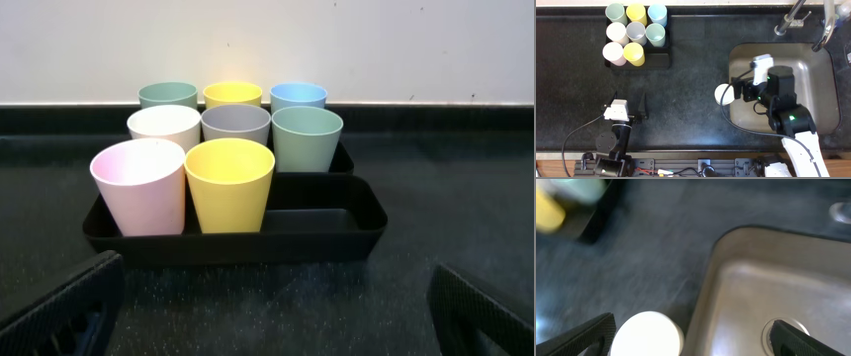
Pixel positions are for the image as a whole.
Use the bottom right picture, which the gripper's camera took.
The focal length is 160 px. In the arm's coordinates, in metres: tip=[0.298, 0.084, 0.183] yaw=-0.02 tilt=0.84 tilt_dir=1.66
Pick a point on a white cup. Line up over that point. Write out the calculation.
White cup: pixel (647, 334)
Spot straight below the gripper: (706, 326)
Error right in the image ≈ -0.066 m
Error up in the image ≈ -0.011 m
Image right, in the arm's axes = (cos(yaw), sin(yaw)) = (cos(-0.02), sin(-0.02)) = (1.000, -0.020)
Image up, in the arm's axes = (-sin(yaw), cos(yaw)) = (0.020, 1.000)
Move = error right × image right + error up × image up = -0.066 × (1.000, -0.020) + (-0.011) × (0.020, 1.000) = (-0.066, -0.010) m
New position = tip + move = (0.298, 0.084) + (-0.066, -0.010) = (0.232, 0.074) m
Length of the move = √((-0.066)² + (-0.010)²) = 0.067 m
Lined up already (within 0.02 m)? 0.067 ≥ 0.02, so no
